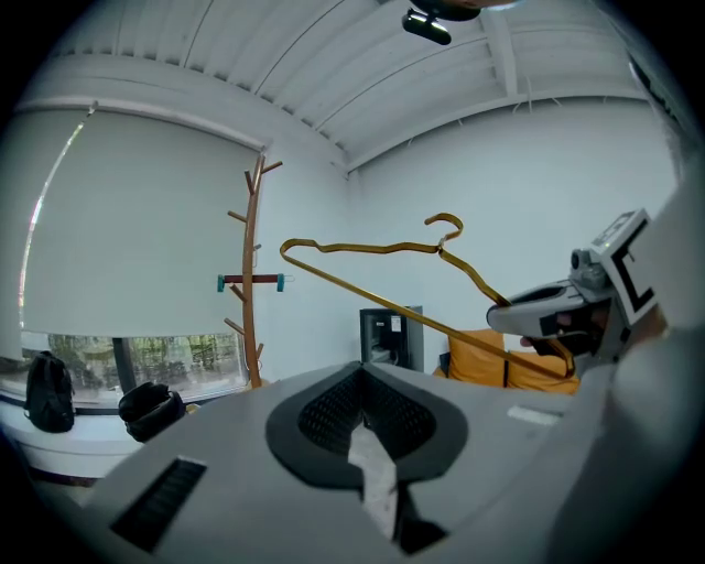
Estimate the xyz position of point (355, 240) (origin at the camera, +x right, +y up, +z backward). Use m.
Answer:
(0.012, 0.443, -1.783)

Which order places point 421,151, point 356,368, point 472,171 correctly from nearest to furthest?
point 356,368 → point 472,171 → point 421,151

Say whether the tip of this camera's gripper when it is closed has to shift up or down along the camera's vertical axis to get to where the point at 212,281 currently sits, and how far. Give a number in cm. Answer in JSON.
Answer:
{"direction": "up", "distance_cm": 5.1}

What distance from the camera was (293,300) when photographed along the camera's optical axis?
4.033 feet

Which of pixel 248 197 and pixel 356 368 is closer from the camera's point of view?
pixel 356 368

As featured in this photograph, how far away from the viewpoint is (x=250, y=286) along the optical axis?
0.498 m

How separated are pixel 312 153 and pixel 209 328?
1.863 metres

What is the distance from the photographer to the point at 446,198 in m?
1.231

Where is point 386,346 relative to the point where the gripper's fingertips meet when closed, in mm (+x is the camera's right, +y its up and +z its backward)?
(218, -409, -1009)

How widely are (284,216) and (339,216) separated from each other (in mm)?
655

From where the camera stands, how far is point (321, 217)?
1516 mm

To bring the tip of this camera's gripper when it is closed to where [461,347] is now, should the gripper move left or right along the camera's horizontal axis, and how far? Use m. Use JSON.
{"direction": "right", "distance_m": 0.715}

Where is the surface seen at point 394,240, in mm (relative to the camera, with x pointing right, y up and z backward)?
(382, 381, -1511)

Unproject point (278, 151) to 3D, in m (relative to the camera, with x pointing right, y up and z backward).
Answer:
(-0.678, 1.160, -1.185)

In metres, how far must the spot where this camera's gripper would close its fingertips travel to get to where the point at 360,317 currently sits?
1.175

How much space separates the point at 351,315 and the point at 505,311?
5.259 feet

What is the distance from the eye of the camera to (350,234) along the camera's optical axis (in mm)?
1820

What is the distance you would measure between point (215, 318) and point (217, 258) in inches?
17.00

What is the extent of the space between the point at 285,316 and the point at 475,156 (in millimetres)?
2064

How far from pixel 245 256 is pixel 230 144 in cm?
143.6

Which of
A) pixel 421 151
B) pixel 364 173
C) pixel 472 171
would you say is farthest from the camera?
pixel 364 173

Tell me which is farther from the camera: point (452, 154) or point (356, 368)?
point (452, 154)

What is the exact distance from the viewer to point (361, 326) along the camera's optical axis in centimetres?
124.0

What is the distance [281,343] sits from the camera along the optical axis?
1109 mm

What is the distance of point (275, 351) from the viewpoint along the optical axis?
1.066m

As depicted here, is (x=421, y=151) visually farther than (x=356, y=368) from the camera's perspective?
Yes

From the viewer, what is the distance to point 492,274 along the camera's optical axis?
3.315 feet
